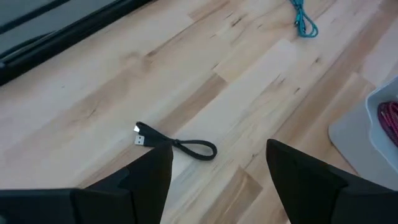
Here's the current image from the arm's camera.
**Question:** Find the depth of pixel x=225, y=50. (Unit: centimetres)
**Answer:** Approximately 34.2cm.

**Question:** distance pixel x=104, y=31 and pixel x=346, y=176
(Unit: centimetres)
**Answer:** Approximately 38.3cm.

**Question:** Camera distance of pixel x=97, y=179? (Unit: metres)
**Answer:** Approximately 0.247m.

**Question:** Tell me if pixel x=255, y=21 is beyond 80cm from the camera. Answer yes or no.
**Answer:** No.

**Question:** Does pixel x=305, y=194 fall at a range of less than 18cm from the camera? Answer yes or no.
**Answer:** Yes.

